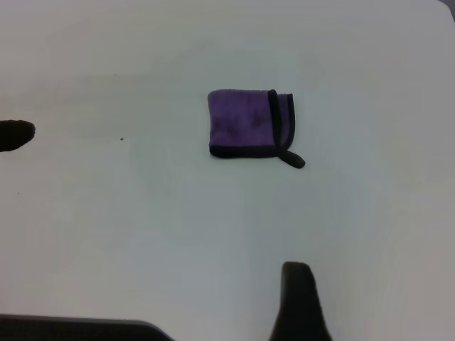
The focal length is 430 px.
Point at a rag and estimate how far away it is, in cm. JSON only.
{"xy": [249, 122], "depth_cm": 59.6}
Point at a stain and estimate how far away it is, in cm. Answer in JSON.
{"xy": [14, 135], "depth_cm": 60.1}
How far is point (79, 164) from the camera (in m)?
0.573
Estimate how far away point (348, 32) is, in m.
0.711
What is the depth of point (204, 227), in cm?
52.1
